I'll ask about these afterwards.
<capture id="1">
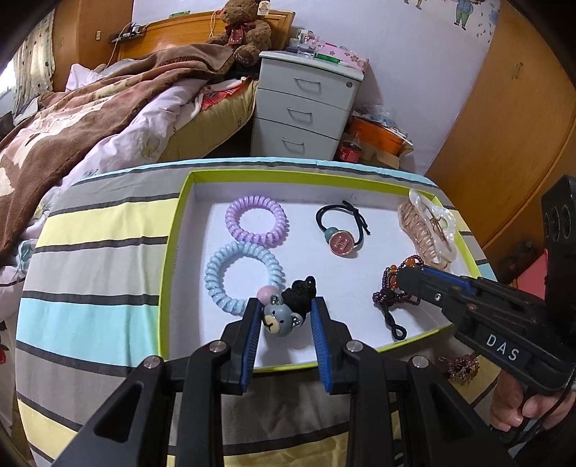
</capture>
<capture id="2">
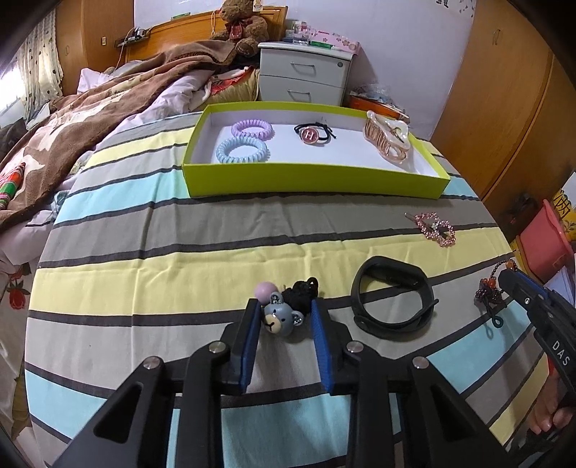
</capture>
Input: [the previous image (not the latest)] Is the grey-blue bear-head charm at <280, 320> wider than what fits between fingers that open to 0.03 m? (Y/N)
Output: N
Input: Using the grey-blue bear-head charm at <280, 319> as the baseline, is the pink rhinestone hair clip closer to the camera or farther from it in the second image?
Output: farther
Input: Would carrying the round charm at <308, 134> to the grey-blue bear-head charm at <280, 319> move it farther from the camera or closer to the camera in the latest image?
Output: closer
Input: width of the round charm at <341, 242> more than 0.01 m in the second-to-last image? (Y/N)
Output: Y
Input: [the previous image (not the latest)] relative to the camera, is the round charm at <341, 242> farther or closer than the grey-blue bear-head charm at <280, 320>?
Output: farther
